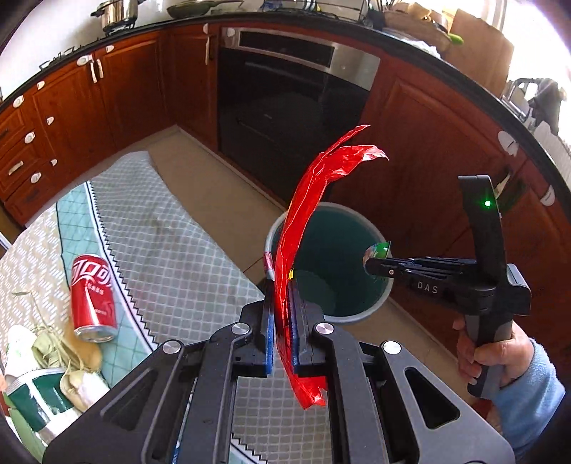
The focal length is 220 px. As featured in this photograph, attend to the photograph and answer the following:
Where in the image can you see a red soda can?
(92, 296)

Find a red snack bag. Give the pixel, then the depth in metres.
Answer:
[296, 221], 0.100 metres

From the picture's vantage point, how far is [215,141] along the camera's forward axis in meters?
0.97

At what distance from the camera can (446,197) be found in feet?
1.28

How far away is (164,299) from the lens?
226 mm

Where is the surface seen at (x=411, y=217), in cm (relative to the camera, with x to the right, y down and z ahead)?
(34.3, -3.8, 49.4)

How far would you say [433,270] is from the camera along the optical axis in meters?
0.14

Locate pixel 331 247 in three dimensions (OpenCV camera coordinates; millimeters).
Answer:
(124, 36, 504)

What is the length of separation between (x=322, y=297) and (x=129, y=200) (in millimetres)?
514

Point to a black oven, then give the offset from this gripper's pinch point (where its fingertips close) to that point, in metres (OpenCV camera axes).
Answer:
(286, 117), offset (0.022, -0.385, 0.476)

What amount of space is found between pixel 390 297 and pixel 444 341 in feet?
1.07

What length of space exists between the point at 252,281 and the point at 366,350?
733 millimetres

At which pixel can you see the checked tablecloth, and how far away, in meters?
[171, 256], 0.257 meters

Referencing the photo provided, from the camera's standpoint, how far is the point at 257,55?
0.51 m

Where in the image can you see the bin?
(332,314)

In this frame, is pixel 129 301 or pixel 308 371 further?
pixel 129 301

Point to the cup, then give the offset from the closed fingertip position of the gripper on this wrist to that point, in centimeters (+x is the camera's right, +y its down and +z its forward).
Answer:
(377,250), offset (11.2, -1.4, 10.0)

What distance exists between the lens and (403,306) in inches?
26.88

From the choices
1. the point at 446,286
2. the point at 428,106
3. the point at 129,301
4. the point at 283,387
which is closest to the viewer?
the point at 446,286

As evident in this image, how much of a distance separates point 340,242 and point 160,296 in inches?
14.90

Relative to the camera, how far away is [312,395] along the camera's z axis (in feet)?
0.27

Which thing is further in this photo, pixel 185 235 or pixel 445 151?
pixel 445 151

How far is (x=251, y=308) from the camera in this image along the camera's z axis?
0.09 meters
